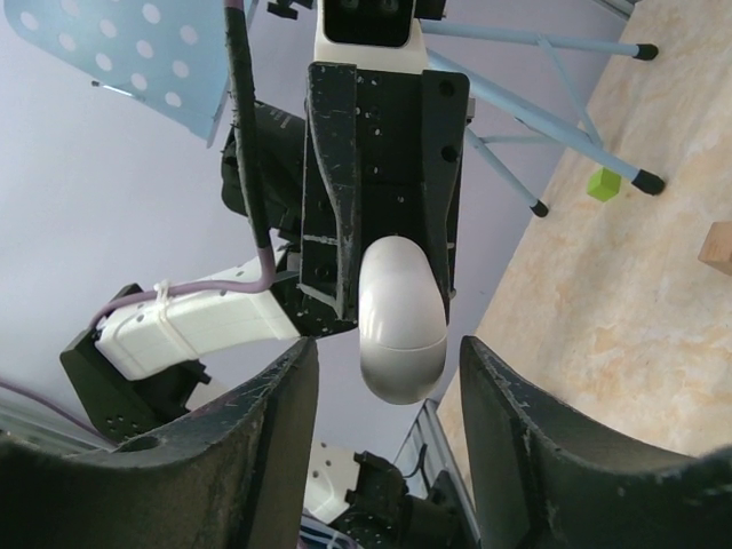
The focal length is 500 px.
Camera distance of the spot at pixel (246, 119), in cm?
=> Around 20.9 centimetres
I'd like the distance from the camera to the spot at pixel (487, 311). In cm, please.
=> Around 77.0 centimetres
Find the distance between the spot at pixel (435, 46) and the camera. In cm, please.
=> Around 74.9 centimetres
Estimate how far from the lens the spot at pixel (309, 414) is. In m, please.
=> Around 0.126 metres
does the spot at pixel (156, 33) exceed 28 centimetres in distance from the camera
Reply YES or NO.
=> YES
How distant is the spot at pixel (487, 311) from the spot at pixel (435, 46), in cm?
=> Around 41.7 centimetres
